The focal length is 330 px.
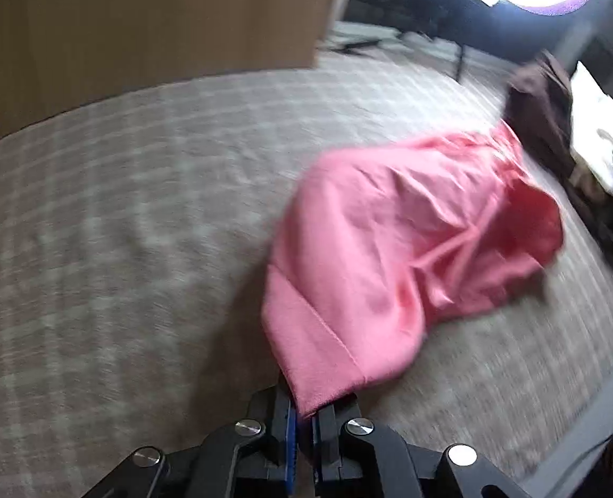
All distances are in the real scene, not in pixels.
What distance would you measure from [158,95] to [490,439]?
502 mm

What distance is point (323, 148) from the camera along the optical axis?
33.2 centimetres

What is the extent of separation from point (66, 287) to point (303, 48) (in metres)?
0.403

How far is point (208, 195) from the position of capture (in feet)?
0.907

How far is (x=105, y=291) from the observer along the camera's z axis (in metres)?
0.219

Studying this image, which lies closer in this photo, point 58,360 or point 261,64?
point 58,360

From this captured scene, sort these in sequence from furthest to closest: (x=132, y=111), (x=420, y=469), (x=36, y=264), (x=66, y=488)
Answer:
(x=132, y=111) > (x=36, y=264) > (x=66, y=488) > (x=420, y=469)

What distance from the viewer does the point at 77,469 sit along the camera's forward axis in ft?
0.484

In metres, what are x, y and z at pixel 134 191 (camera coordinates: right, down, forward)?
(-0.156, -0.055, 0.267)

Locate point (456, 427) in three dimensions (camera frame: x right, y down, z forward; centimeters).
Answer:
(11.8, 13.8, 20.9)

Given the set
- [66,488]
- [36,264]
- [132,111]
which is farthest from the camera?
[132,111]

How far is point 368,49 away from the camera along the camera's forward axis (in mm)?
499

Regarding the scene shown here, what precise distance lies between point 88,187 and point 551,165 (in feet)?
2.104

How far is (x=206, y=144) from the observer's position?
308mm

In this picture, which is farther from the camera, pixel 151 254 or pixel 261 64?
pixel 261 64

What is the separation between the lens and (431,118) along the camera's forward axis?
0.413 metres

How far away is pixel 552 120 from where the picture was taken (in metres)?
0.390

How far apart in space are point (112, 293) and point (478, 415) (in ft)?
1.016

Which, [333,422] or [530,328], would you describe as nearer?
[333,422]

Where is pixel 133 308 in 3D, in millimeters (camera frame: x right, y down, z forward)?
(-129, 43, 218)

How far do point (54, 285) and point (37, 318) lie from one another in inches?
1.24

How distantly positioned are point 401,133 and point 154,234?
30.2 cm

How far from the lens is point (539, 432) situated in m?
0.213
